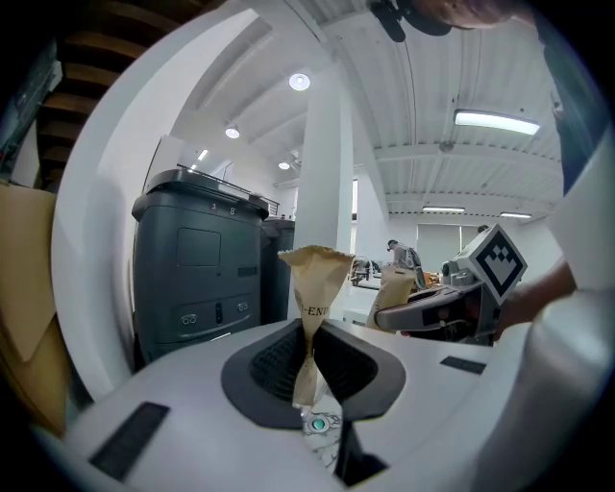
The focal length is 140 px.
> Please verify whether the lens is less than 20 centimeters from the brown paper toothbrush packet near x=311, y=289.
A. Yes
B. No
A
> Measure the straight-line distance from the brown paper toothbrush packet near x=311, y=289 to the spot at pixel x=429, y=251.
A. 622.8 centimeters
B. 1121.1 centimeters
A
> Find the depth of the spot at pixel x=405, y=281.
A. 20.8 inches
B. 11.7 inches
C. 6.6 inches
C
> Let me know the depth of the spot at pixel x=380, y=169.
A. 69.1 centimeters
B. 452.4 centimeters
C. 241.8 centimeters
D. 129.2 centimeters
C
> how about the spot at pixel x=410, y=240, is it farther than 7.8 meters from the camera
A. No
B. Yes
A
